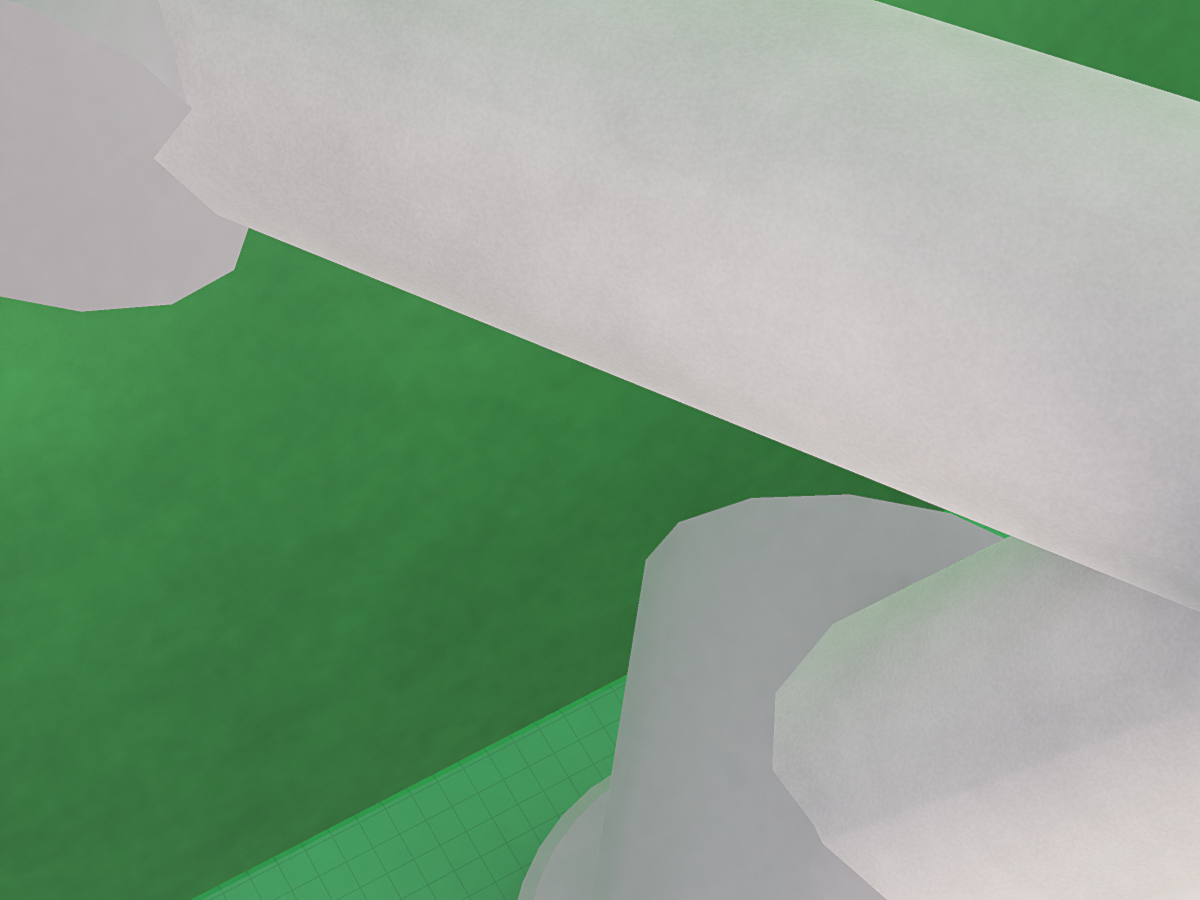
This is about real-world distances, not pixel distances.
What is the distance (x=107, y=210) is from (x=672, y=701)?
14.4 centimetres

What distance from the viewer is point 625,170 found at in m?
0.315

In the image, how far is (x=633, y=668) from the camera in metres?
0.446

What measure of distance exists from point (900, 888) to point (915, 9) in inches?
19.41

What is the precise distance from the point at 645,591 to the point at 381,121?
15.4 centimetres

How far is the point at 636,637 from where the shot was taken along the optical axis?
45.1 cm

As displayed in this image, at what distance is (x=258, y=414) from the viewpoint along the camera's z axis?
0.786m

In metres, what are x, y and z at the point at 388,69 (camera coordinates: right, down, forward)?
(-0.033, -0.059, 0.330)

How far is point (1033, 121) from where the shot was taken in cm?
30.0

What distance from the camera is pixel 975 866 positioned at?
1.194 feet

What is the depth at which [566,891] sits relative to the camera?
54.0 centimetres

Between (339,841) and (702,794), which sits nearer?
(702,794)

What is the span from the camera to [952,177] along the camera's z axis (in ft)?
0.976

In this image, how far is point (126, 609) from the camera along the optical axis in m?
0.859

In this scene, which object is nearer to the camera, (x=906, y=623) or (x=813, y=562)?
(x=906, y=623)

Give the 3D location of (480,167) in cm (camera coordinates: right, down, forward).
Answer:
(-1.8, -4.4, 32.6)

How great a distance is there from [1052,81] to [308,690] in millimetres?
775

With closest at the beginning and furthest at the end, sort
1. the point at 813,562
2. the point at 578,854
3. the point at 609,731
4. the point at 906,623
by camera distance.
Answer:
the point at 906,623 → the point at 813,562 → the point at 578,854 → the point at 609,731

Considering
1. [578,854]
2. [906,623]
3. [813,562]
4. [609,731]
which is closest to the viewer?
[906,623]

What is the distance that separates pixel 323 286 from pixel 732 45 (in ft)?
1.436

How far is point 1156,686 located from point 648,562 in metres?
0.158

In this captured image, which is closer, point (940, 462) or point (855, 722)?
point (940, 462)

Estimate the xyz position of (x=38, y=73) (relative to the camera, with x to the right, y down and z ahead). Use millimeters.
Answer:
(-92, -62, 348)
